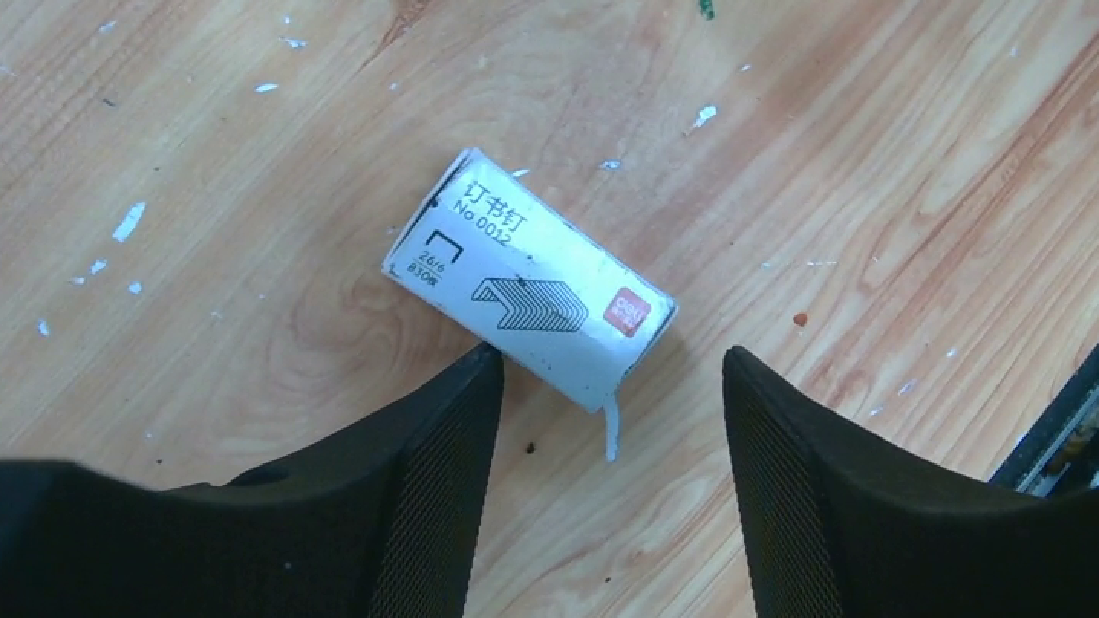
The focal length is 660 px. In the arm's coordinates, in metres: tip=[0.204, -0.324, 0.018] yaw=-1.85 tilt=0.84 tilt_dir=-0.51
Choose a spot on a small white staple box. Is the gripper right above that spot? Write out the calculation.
Small white staple box: at (490, 257)
Going straight down, the gripper lands at: (610, 357)
Offset right in the image: about -0.027 m
Offset up in the image: about 0.022 m
Image right, in the arm's axes = (cos(yaw), sin(yaw)) = (cos(-1.85), sin(-1.85)) = (-0.276, -0.961)
Image up, in the arm's axes = (-sin(yaw), cos(yaw)) = (0.961, -0.276)
Move = offset right * image right + offset up * image up = -0.027 * (-0.276, -0.961) + 0.022 * (0.961, -0.276) = (0.029, 0.020) m
Target = tip + move = (0.204, -0.324) + (0.029, 0.020) = (0.233, -0.304) m
Distance to move = sqrt(0.029^2 + 0.020^2) = 0.035 m
Lined up (within 0.02 m)? 0.035 >= 0.02, so no
